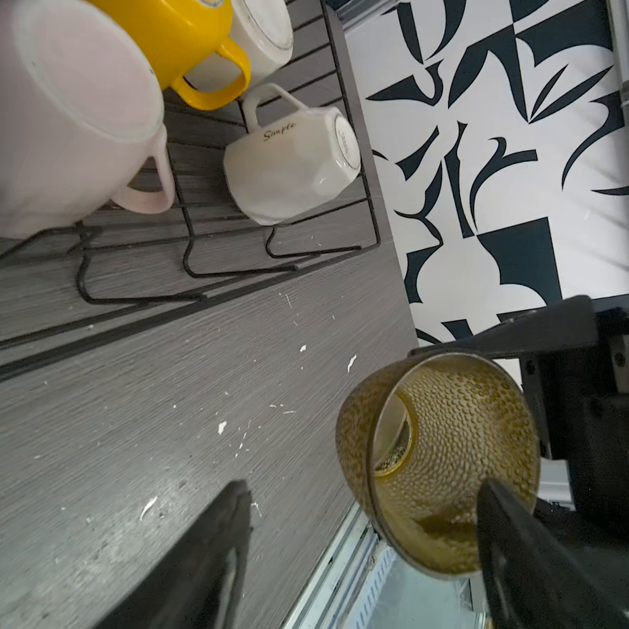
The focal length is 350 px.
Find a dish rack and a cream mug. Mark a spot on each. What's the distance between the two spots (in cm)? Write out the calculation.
Dish rack: at (227, 256), depth ≈ 34.8 cm
Cream mug: at (293, 162), depth ≈ 29.9 cm
Offset across the image ≈ 10.2 cm
Depth offset = 34.8 - 29.9 = 4.9 cm
Total distance = √(offset across the image² + depth offset²) = √(10.2² + 4.9²) = 11.3 cm
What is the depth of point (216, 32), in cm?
21.2
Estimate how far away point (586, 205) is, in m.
0.642
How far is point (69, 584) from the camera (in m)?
0.208
